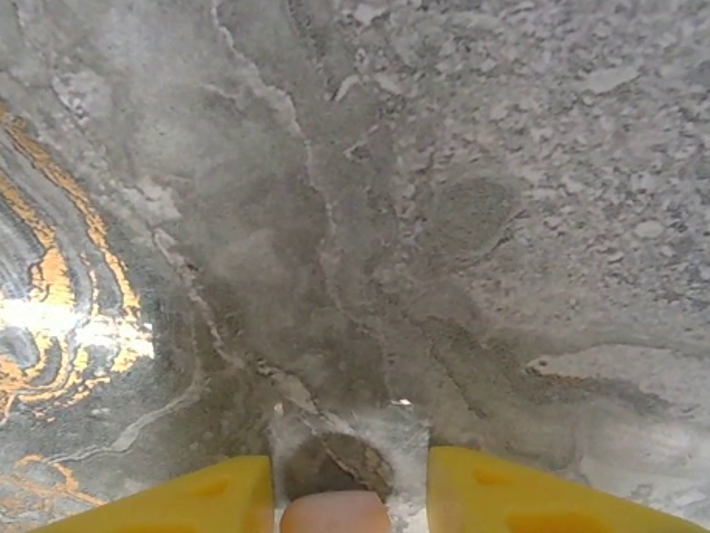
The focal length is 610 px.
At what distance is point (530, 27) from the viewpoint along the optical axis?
0.07 m

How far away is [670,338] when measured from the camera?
0.09 metres

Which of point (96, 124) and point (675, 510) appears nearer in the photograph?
point (96, 124)

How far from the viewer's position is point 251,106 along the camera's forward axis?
7.3 cm

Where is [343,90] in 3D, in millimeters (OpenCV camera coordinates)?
(-1, -21, 72)

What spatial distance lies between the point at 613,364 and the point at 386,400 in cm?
3.3

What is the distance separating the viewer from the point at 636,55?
7.1cm

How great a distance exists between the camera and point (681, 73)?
71 millimetres

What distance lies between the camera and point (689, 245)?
80mm

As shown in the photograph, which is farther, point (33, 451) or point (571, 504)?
point (33, 451)

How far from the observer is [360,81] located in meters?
0.07

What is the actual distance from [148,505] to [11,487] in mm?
38

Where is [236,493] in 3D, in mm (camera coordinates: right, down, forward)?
(-15, 29, 76)

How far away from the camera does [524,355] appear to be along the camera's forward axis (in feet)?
0.28

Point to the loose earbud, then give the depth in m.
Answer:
[334, 532], 0.092 m

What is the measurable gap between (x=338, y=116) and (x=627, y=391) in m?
0.06
